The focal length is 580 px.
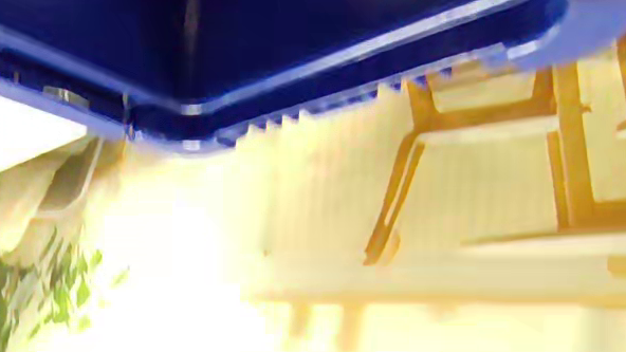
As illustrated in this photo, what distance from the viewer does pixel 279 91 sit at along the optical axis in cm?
26.2

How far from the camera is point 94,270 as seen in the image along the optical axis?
2.304 ft

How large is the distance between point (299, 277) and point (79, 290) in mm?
290

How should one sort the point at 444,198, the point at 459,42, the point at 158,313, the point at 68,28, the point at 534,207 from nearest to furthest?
1. the point at 459,42
2. the point at 68,28
3. the point at 534,207
4. the point at 444,198
5. the point at 158,313

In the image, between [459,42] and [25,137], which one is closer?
[459,42]

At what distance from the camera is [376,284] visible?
23.85 inches

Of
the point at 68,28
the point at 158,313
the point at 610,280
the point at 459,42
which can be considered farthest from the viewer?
the point at 158,313

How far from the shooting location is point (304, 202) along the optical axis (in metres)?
0.687

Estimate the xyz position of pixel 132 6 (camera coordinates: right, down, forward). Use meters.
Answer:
(-0.083, -0.078, 0.271)

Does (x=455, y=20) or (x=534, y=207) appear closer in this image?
(x=455, y=20)

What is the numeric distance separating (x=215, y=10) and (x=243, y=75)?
0.139ft

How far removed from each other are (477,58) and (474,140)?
1.453 ft

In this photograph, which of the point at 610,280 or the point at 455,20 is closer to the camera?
the point at 455,20

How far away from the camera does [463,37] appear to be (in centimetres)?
21.5

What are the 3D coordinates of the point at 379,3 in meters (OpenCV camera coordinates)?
(0.021, -0.060, 0.233)

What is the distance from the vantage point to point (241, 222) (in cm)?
69.7

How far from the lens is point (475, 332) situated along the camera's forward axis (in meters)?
0.540

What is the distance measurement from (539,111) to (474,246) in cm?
13.9

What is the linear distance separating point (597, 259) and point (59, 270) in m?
0.593

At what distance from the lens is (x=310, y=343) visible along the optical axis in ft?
1.975

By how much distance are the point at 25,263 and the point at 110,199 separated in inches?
8.61

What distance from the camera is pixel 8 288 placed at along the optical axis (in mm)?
812

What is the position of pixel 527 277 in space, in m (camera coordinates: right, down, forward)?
(0.178, 0.091, 0.552)
